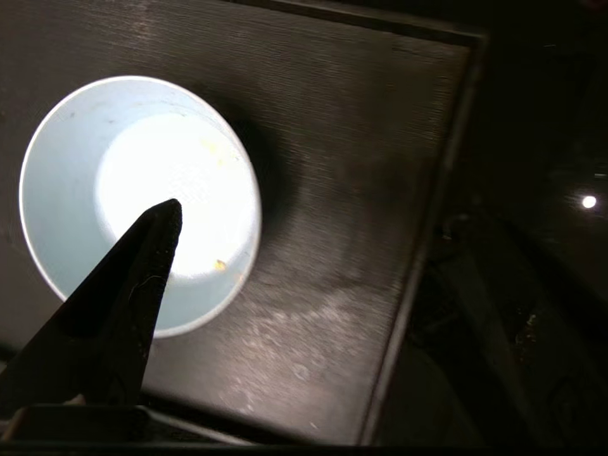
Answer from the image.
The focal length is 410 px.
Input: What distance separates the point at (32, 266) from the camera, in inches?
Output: about 10.1 in
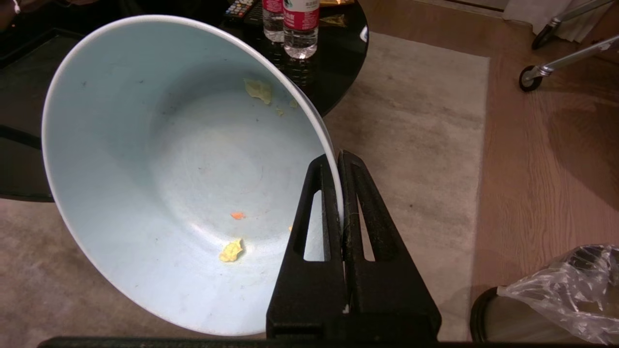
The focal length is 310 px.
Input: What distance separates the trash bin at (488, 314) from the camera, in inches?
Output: about 28.6 in
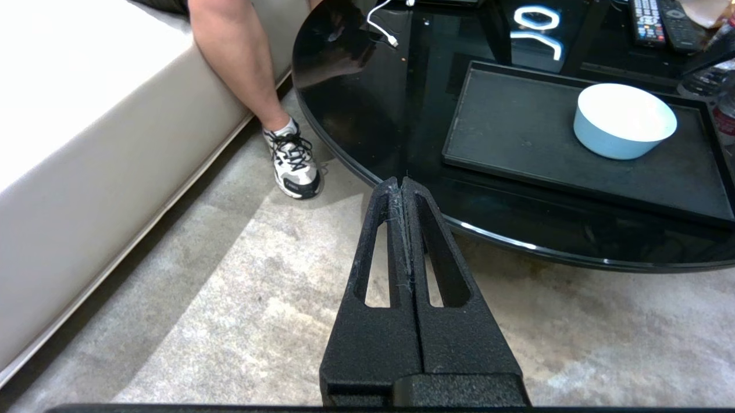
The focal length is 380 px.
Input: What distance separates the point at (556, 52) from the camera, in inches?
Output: about 27.4 in
